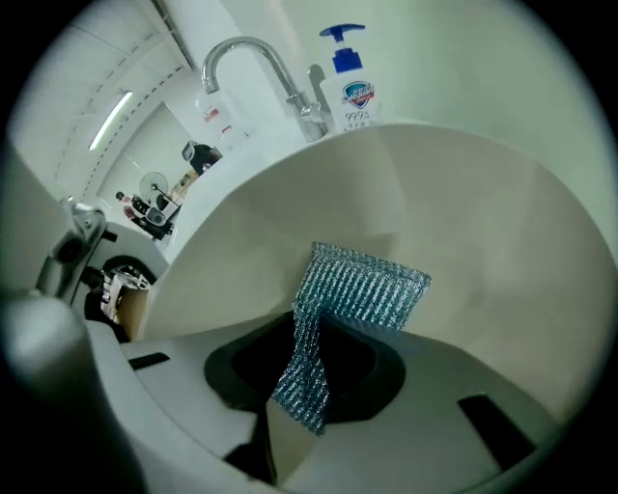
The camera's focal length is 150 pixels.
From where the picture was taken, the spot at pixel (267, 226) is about 11.5 cm away.
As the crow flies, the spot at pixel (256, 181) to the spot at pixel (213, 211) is 3.8 cm.
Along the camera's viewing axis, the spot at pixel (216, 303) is 10.1 cm out.
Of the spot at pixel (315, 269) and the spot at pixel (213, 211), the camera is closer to the spot at pixel (213, 211).
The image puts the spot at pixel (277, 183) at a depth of 10.2 cm.
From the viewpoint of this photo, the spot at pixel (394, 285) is 9.5 cm away.
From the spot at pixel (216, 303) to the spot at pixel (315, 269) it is 8.5 cm.
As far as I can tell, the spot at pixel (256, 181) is 9.9 cm from the camera.
